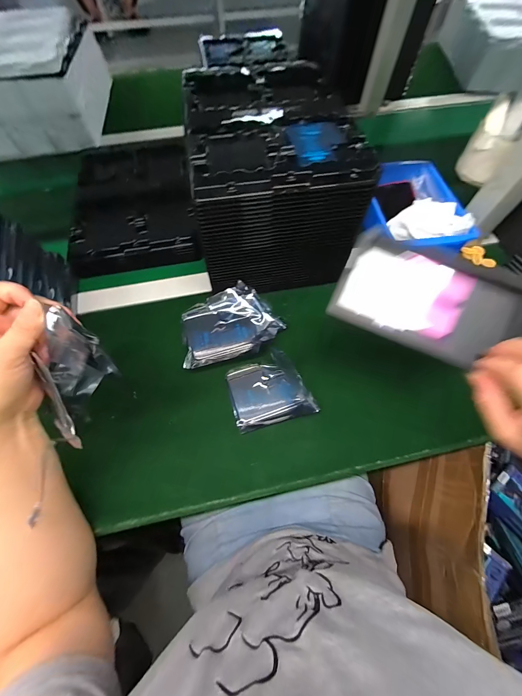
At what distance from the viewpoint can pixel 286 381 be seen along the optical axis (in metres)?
0.367

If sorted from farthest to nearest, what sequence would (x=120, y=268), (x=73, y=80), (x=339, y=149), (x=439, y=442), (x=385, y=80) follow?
(x=385, y=80)
(x=73, y=80)
(x=120, y=268)
(x=439, y=442)
(x=339, y=149)

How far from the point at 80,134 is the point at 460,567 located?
1035 mm

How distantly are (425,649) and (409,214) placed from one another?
517mm

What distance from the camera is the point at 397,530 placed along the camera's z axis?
53.8cm

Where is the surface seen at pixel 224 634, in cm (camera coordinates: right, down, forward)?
(-3.2, 24.6, 22.9)

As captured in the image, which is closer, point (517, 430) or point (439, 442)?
point (517, 430)

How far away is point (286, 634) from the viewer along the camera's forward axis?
0.218 meters

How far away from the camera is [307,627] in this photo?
0.708 feet

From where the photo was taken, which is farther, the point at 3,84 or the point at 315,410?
the point at 3,84

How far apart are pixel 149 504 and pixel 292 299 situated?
1.129ft

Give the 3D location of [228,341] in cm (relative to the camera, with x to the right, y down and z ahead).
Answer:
(-4.6, -1.0, 38.0)

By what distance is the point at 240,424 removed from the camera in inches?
13.59

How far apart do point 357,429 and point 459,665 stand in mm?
241

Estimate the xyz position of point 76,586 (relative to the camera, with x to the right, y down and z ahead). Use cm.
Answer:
(-18.8, 24.2, 27.2)

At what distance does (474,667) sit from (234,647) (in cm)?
17.0

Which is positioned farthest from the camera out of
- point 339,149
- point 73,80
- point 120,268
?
point 73,80

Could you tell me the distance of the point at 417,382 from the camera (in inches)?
14.70

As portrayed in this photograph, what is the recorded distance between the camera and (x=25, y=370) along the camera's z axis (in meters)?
0.221

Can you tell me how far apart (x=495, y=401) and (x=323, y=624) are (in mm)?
229

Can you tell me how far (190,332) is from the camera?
38.6cm

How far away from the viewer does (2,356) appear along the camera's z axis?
206mm

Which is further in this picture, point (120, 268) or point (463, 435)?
point (120, 268)
